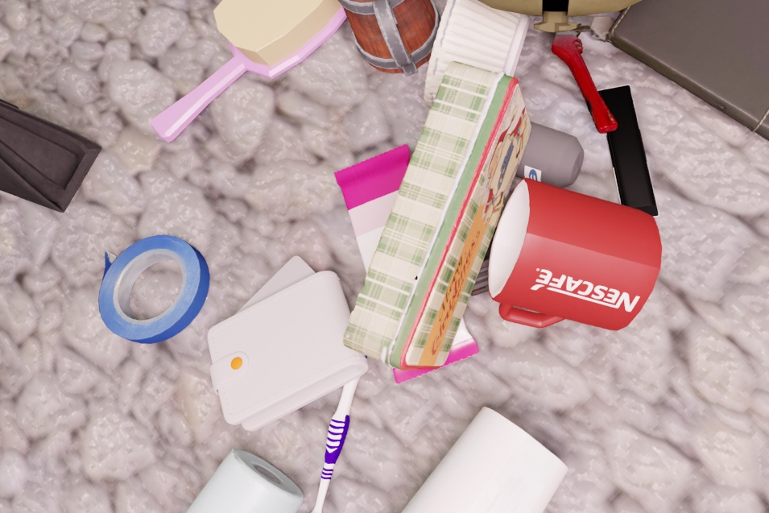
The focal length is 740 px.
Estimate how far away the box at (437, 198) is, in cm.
51.7
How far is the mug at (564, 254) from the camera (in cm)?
53.4
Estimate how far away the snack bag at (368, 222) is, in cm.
60.3
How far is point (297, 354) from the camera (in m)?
0.564
